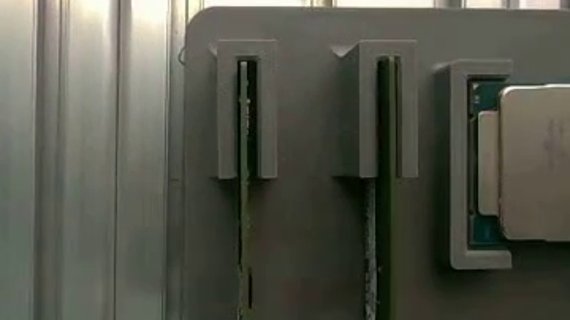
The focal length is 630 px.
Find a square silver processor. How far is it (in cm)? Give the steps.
Position in the image: (567, 137)
Edge pixels: (566, 86), (568, 241)
Span in pixels = √((568 − 566)² + (241 − 86)²) = 155 px
True span ≈ 4.3 cm
Depth = focal length × true span / span in pixels = 630 × 4.3 / 155 = 17.5 cm
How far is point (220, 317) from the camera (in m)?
0.183
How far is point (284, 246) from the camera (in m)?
0.181
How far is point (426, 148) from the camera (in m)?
0.181
